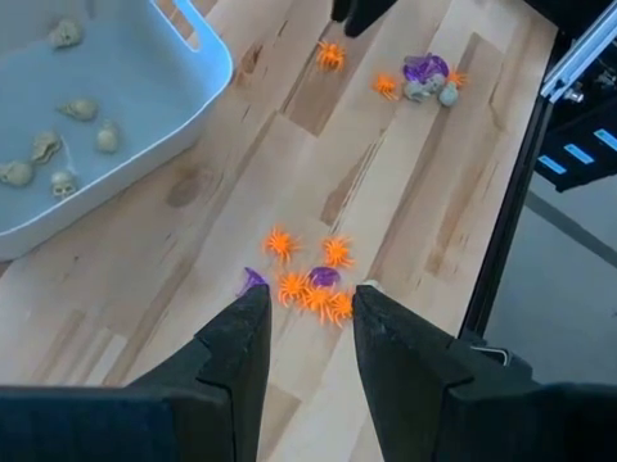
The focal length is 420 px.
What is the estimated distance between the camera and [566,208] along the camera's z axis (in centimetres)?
167.9

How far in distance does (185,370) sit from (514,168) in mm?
433

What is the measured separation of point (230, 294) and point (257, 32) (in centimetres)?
22.4

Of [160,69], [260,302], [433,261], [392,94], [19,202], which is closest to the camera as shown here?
[260,302]

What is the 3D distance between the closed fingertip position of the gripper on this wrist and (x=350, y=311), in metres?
0.219

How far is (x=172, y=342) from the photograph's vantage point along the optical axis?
272 millimetres

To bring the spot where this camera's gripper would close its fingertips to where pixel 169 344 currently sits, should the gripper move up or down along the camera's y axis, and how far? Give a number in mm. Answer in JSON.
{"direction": "down", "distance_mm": 56}

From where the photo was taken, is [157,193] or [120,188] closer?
[120,188]

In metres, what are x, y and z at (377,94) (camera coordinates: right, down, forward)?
(0.062, -0.125, 0.385)

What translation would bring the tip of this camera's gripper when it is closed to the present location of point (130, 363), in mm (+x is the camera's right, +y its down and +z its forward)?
(-117, 66, 150)

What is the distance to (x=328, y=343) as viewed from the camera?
0.312m

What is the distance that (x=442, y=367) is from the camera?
66mm

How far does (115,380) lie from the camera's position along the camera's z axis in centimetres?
25.4

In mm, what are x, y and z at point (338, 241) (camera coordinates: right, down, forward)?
(23, 9, 334)

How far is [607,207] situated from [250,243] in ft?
6.344

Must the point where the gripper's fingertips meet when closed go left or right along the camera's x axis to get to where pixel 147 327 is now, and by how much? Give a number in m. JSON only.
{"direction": "left", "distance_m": 0.109}

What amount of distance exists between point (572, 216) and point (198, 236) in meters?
1.773

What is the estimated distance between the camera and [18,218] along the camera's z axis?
9.94 inches

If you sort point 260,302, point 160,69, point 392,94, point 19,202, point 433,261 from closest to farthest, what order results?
1. point 260,302
2. point 19,202
3. point 160,69
4. point 433,261
5. point 392,94

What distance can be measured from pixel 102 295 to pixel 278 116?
0.193 m

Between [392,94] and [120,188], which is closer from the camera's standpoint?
[120,188]

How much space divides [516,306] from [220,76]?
4.855 ft

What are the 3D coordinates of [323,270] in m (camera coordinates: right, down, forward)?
(0.011, 0.030, 0.324)

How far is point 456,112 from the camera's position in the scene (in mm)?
415

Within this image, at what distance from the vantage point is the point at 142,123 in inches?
11.69

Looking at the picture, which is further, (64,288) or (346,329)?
(346,329)

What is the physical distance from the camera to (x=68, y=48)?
0.290 metres
